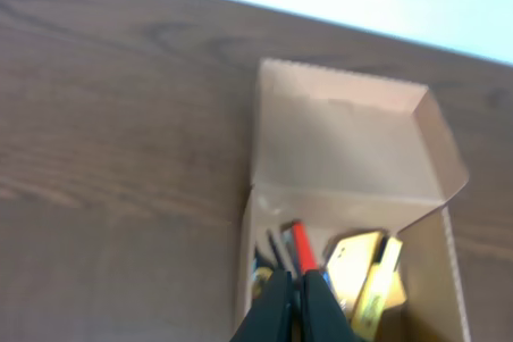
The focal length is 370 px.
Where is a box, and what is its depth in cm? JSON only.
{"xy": [358, 169], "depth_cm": 36.7}
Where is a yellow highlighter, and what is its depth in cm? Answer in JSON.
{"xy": [373, 295], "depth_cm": 37.3}
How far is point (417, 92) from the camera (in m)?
0.42
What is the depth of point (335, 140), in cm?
38.6
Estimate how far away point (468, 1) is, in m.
0.55
